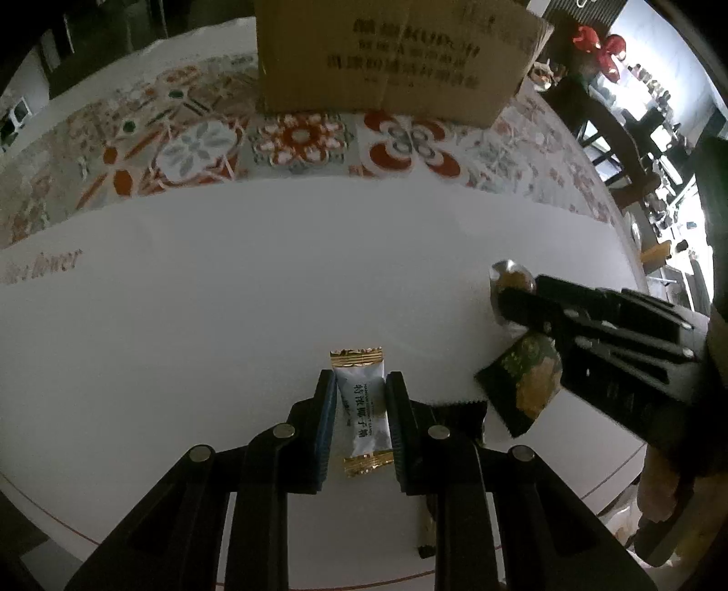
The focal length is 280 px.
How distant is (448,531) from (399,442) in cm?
3.7

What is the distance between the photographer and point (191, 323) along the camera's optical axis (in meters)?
0.132

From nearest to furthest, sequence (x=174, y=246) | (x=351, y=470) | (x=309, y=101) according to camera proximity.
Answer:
(x=351, y=470), (x=174, y=246), (x=309, y=101)

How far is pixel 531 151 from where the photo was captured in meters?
0.236

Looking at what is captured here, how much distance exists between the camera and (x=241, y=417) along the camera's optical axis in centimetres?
12.3

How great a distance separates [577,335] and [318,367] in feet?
0.388

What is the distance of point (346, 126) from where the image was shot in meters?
0.195

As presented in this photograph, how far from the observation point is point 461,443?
67 mm

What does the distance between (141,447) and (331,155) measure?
227 millimetres

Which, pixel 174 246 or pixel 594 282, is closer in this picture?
pixel 174 246

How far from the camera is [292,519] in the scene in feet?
0.360

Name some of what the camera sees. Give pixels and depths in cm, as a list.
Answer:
- white candy packet [364, 416]: 11.2 cm
- white desk [228, 291]: 14.1 cm

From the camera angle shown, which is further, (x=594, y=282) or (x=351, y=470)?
(x=594, y=282)

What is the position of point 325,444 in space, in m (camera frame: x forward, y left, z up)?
(0.077, 0.011, -0.041)

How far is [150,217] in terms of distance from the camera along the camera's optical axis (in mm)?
147

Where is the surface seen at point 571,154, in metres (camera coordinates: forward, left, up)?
(0.265, -0.299, 0.220)

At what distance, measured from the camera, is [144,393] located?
116 millimetres

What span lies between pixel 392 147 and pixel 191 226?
159mm
